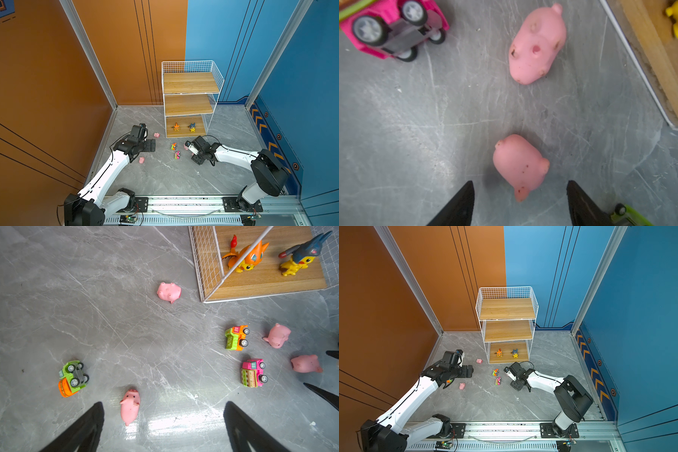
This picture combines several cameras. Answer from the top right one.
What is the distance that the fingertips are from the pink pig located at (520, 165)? about 1.6 cm
